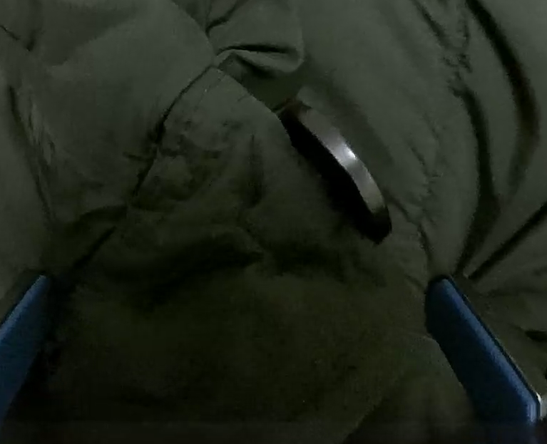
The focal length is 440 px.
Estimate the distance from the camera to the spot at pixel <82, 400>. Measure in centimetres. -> The spot at pixel <82, 400> lies at roughly 9 centimetres from the camera.
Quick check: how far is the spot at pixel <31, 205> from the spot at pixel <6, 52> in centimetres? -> The segment joining the spot at pixel <31, 205> and the spot at pixel <6, 52> has a length of 4 centimetres.
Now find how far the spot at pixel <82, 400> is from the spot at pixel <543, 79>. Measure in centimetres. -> The spot at pixel <543, 79> and the spot at pixel <82, 400> are 14 centimetres apart.
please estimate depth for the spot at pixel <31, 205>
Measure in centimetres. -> The distance between the lens and the spot at pixel <31, 205> is 10 centimetres.
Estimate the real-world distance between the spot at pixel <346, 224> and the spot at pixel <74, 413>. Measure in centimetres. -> The real-world distance between the spot at pixel <346, 224> and the spot at pixel <74, 413> is approximately 8 centimetres.
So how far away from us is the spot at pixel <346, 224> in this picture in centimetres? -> The photo places the spot at pixel <346, 224> at a depth of 10 centimetres.
